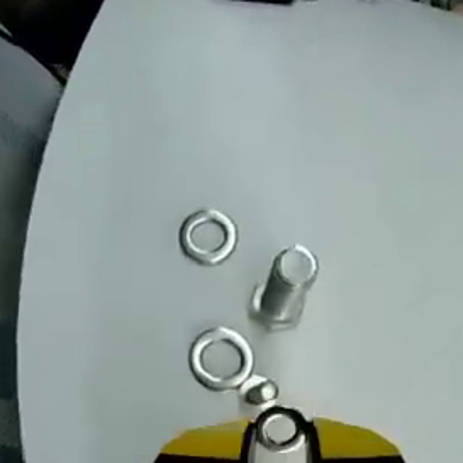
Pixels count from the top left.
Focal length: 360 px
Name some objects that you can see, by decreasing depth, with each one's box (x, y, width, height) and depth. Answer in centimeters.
silver metal washer: [180, 209, 57, 57], 21.7 cm
silver metal washer: [188, 327, 65, 65], 20.0 cm
silver metal bolt: [251, 244, 68, 85], 17.0 cm

